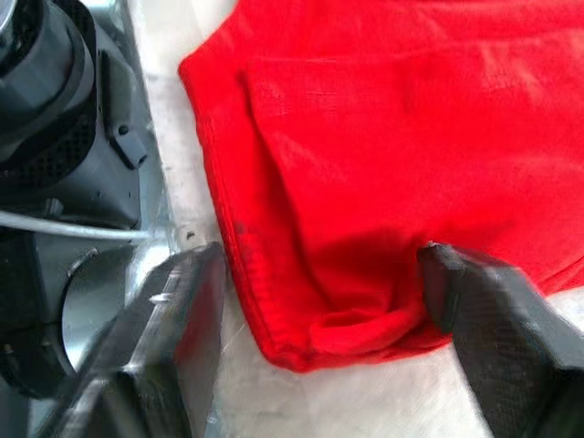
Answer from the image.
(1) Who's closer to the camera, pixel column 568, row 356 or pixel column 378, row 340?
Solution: pixel column 568, row 356
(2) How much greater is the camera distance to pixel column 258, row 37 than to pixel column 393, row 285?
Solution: 2.2 cm
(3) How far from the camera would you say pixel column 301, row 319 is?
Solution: 9.2 cm
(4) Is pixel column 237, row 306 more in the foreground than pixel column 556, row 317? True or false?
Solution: false
